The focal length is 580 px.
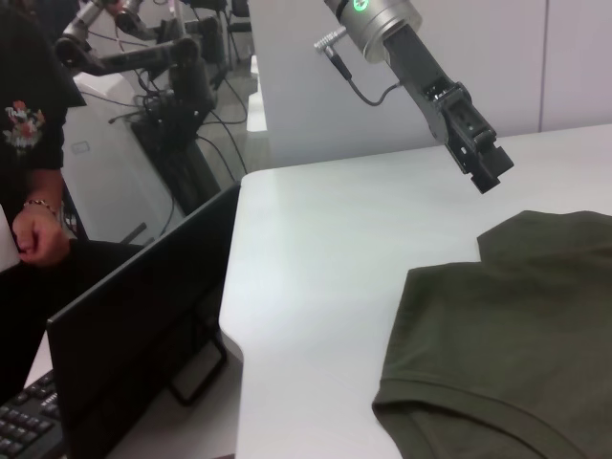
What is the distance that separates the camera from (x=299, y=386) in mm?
419

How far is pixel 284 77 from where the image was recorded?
0.81 m

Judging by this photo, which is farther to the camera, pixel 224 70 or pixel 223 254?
pixel 224 70

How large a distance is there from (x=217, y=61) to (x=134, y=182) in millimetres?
468

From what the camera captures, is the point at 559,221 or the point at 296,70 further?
the point at 296,70

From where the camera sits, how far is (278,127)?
0.84 metres

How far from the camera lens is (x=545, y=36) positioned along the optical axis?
2.544ft

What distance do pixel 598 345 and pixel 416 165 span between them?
1.325ft

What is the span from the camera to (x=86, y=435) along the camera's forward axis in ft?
2.02

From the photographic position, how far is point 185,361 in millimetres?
766

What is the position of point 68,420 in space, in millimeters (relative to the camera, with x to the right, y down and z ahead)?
(-243, 188, 583)

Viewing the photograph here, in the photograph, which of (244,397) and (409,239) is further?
(409,239)

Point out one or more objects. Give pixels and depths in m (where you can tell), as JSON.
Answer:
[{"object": "black monitor", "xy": [134, 316], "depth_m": 0.635}, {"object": "person", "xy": [30, 144]}, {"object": "keyboard", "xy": [23, 431], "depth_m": 0.666}]

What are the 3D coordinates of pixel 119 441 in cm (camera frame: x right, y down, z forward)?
(-22.2, 24.1, 67.3)

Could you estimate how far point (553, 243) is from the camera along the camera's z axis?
543 mm

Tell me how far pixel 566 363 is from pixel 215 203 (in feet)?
1.50

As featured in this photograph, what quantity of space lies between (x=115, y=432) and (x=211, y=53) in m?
1.41

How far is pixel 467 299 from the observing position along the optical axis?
1.575 feet
